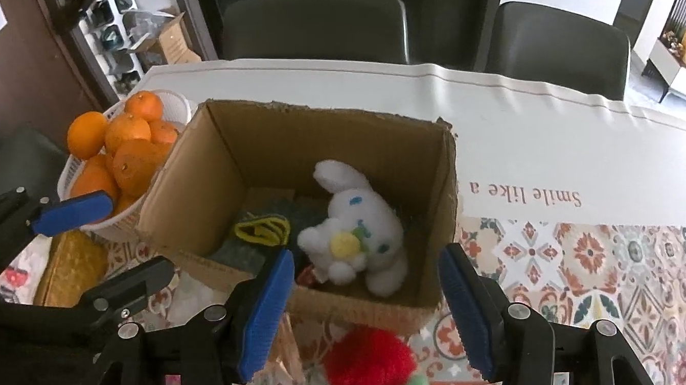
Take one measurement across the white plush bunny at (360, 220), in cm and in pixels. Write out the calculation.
Real size ≈ 9.5 cm
Opposite edges: (345, 283), (369, 185)
Size in the image = √((369 − 345)² + (283 − 185)²) = 101 px
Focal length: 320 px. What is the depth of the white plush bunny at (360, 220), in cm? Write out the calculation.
Distance from the camera = focal length × real size ÷ size in the image = 320 × 9.5 ÷ 101 = 30.1 cm
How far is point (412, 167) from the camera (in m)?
0.29
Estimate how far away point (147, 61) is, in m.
1.39
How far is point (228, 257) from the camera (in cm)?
28.8
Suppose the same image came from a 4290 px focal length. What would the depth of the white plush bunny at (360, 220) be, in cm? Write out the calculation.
Distance from the camera = focal length × real size ÷ size in the image = 4290 × 9.5 ÷ 101 = 403.5 cm
